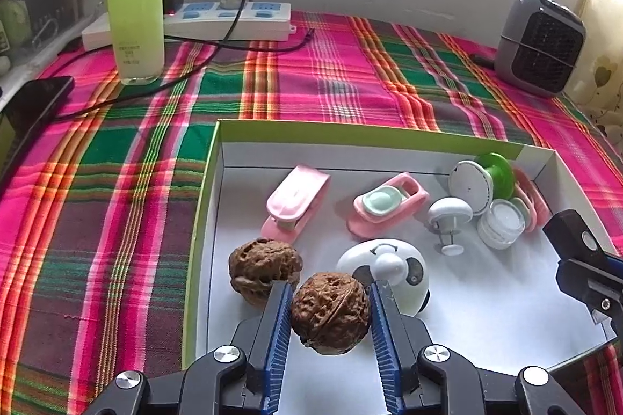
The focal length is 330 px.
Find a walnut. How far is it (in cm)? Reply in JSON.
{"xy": [331, 310], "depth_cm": 10.4}
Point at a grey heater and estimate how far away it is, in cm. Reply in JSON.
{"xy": [543, 36], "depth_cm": 30.8}
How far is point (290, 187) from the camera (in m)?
0.16
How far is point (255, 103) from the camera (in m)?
0.24
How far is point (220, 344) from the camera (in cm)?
12.6
